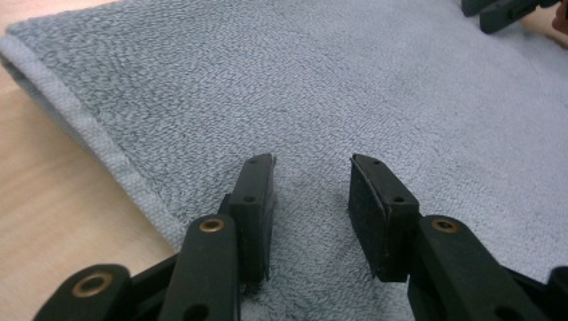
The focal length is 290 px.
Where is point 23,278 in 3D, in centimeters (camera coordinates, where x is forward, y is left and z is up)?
(8.3, 7.4, -3.4)

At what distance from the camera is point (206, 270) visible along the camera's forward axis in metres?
0.056

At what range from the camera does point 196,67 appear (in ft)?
0.418

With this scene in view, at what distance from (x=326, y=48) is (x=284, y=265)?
0.137 meters

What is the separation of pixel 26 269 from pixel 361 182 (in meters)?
0.103

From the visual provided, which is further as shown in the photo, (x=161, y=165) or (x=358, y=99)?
(x=358, y=99)

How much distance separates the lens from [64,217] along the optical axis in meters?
0.095

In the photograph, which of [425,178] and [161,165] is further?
[425,178]

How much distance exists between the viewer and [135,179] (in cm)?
8.6

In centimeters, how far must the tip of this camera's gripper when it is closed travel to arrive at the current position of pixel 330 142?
3.0

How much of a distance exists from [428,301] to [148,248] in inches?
3.16

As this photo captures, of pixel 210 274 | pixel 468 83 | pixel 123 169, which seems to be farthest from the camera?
pixel 468 83

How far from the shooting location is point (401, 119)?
0.169 m

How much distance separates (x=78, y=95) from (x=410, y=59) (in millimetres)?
198

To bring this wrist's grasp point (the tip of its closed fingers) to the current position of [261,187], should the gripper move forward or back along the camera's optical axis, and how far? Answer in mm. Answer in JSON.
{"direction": "back", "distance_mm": 33}

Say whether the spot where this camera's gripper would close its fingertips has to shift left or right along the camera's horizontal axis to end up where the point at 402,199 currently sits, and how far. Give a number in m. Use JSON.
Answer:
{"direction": "right", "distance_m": 0.020}

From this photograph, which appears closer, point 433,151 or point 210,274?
point 210,274

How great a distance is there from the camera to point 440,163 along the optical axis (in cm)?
16.0

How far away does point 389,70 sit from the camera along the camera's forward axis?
189mm

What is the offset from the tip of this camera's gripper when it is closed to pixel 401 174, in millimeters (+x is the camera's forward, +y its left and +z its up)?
(28, -47, 0)

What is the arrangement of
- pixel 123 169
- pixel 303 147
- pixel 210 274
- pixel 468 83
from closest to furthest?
pixel 210 274, pixel 123 169, pixel 303 147, pixel 468 83

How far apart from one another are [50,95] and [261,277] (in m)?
0.085

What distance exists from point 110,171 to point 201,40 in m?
0.081

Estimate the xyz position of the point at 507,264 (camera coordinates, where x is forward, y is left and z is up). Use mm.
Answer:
(124, -96, -45)

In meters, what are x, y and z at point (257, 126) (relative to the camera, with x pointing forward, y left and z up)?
(0.122, 0.010, 0.014)

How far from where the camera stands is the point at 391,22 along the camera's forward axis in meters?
0.220

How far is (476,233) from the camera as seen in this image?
131 mm
